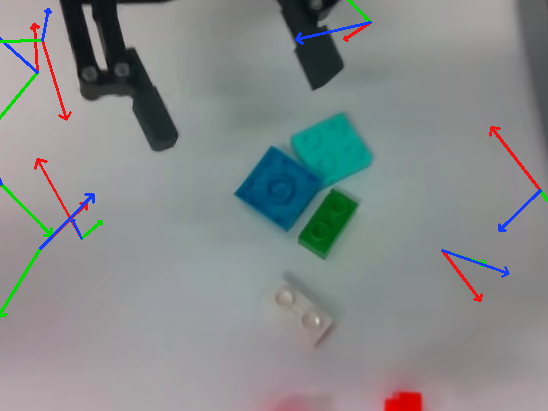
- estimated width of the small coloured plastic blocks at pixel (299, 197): 3.2 cm.
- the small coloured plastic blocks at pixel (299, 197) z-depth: 25.1 cm.
